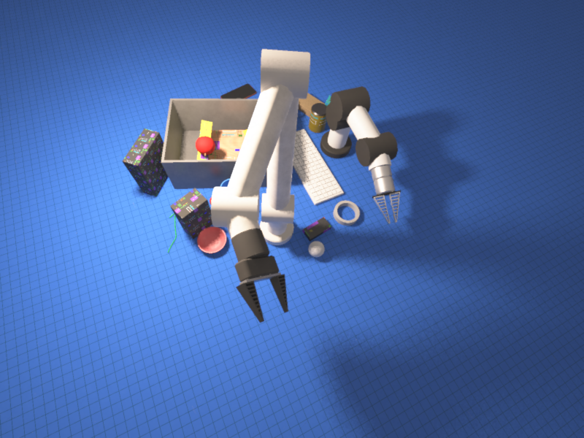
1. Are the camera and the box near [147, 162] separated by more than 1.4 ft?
Yep
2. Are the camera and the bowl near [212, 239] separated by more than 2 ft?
Yep
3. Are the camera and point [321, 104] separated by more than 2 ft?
Yep
